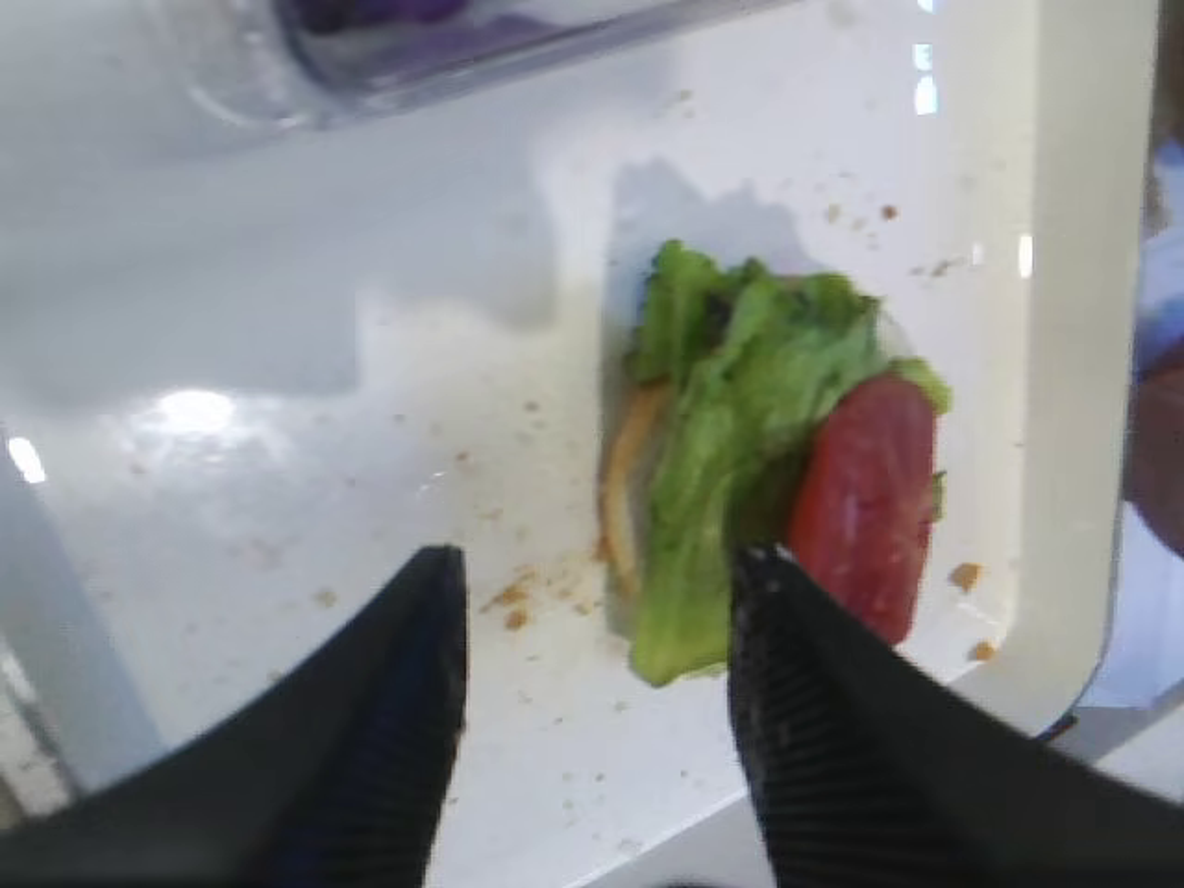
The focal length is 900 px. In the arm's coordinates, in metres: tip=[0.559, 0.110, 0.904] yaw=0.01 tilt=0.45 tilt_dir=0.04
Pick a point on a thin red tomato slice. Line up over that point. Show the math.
Thin red tomato slice: pixel (861, 518)
Where the gripper would land: (444, 432)
Offset right in the picture ≈ 0.069 m
Offset up in the picture ≈ -0.015 m
Picture right, in the arm's axes = (cos(yaw), sin(yaw)) = (cos(0.01), sin(0.01)) = (1.000, 0.010)
Picture up, in the arm's axes = (-sin(yaw), cos(yaw)) = (-0.010, 1.000)
Move = offset right × picture right + offset up × picture up = 0.069 × (1.000, 0.010) + (-0.015) × (-0.010, 1.000) = (0.069, -0.014) m
Target = tip + move = (0.559, 0.110) + (0.069, -0.014) = (0.628, 0.096) m
Distance to move = √(0.069² + (-0.014)²) = 0.070 m
Lined up before the move (within 0.02 m)? 0.070 ≥ 0.02, so no
